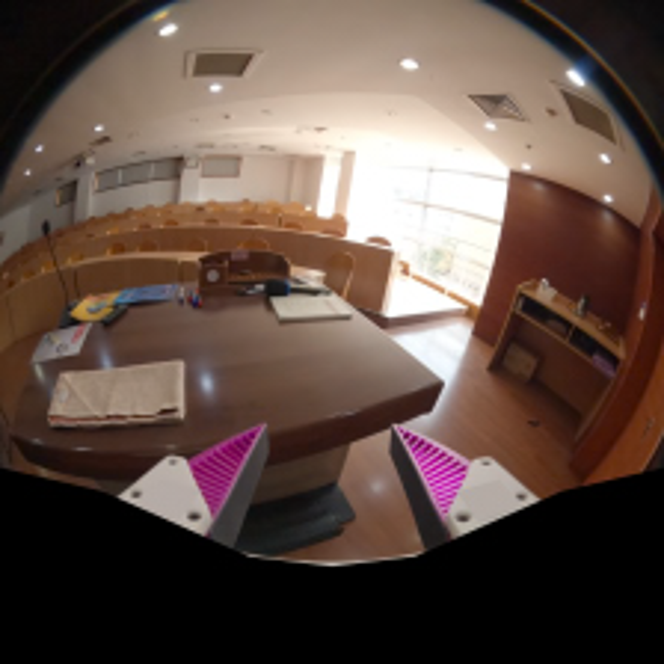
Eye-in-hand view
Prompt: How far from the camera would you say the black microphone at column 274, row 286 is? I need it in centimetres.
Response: 96.3

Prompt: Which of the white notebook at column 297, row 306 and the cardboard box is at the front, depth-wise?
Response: white notebook

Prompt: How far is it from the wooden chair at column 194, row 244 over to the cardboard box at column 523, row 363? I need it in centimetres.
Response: 431.0

